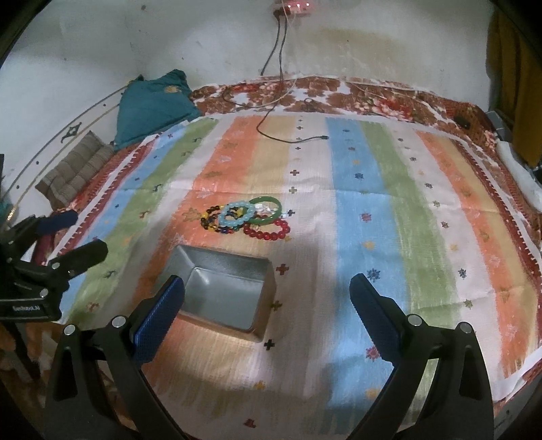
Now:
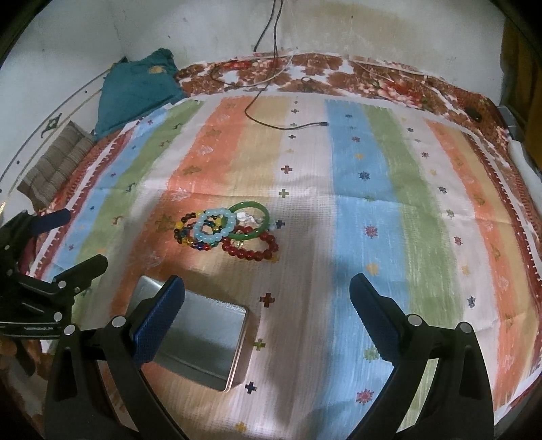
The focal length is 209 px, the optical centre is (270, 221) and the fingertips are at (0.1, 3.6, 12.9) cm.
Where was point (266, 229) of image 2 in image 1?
[279, 216]
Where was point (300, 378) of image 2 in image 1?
[314, 334]
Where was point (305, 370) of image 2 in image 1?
[317, 327]
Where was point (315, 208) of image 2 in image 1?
[319, 200]
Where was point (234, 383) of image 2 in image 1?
[254, 341]
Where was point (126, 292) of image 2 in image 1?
[156, 269]
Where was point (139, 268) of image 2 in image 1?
[168, 249]
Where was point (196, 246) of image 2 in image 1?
[221, 230]
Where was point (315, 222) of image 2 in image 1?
[320, 210]
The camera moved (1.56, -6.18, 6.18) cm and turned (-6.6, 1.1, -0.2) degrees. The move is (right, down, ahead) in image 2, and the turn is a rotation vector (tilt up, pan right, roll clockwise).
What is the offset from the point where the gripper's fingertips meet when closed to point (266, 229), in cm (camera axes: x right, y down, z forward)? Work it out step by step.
Same point in image 1: (279, 216)
Lens distortion: small
Corrected for the turn = (279, 216) rotated by (6.6, -1.1, 0.2) degrees = (275, 192)
Shift in y = 192 − 229 = -37 px
Pixels from centre = 192 − 221 = -29 px
Depth = (focal length × move down − pixels from centre × move ahead) / shift = (209 × (-6.18) − (-29) × 6.18) / (-37) = (-1291.62 − (-179.22)) / (-37) = -1112.4 / (-37) = 30.1 cm
Right of the camera = (x − centre x) × depth / focal length = (266 − 270) × 30.1 / 209 = -0.6 cm
Down from the camera = (y − centre y) × depth / focal length = (229 − 221) × 30.1 / 209 = 1.2 cm
From the fingertips = (right, down, depth) − fingertips = (-0.6, 1.2, 30.1) − (0.1, 3.6, 12.9) = (-0.7, -2.4, 17.2) cm
Between the fingers? no
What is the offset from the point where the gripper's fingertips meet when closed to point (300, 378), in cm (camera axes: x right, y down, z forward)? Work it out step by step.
Same point in image 1: (314, 334)
Lens distortion: too large to triangulate
Estimated depth ≈ 18.2 cm
Right of the camera ≈ 3.4 cm
Down from the camera ≈ 17.5 cm
From the fingertips = (right, down, depth) − fingertips = (3.4, 17.5, 18.2) − (0.1, 3.6, 12.9) = (3.3, 13.9, 5.3) cm
Between the fingers? no
